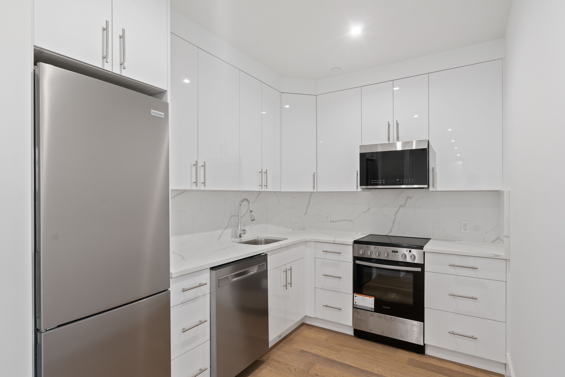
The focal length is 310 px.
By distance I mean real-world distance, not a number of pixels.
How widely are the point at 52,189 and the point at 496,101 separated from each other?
3.22 metres

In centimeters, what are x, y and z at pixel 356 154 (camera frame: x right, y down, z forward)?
(78, -36, 331)

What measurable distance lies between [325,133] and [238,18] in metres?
1.56

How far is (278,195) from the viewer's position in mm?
3932

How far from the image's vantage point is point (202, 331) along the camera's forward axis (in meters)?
1.94

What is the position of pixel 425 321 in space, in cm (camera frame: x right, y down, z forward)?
(123, 115, 263)

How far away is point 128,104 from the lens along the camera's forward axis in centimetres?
150

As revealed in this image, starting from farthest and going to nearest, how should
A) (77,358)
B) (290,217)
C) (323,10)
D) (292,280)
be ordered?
(290,217), (292,280), (323,10), (77,358)

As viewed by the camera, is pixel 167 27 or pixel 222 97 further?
pixel 222 97

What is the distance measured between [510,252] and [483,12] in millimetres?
1747

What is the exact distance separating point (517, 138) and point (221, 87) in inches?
84.8

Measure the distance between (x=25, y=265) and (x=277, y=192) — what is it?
2.95 m

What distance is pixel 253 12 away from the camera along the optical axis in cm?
228

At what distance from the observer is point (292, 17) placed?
91.9 inches

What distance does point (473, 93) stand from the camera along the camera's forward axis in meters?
2.80

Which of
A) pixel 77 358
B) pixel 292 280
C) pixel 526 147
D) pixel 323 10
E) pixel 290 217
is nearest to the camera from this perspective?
pixel 77 358

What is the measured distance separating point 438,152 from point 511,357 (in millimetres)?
1705

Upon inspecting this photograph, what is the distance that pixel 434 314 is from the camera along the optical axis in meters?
2.60

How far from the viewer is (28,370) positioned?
1.13 m

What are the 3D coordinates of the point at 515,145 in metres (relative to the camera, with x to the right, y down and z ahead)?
(1.49, -0.27, 2.02)

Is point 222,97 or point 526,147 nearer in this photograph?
point 526,147

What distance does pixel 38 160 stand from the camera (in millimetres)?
1177

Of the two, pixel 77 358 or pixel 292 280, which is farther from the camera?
pixel 292 280
